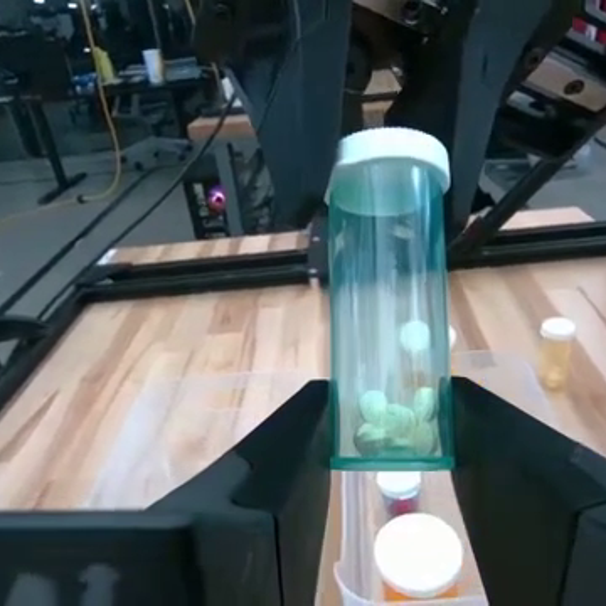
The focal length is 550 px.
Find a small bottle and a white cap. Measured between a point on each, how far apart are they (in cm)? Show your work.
Small bottle: at (559, 329), depth ≈ 46.2 cm
White cap: at (418, 541), depth ≈ 28.4 cm
Gap in the image plane ≈ 18.0 cm
Depth gap = 46.2 − 28.4 = 17.8 cm
Total distance = √(gap in the image plane² + depth gap²) = √(18.0² + 17.8²) = 25.3 cm
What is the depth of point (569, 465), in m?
0.068
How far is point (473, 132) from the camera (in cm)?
12.3
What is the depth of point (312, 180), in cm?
10.8
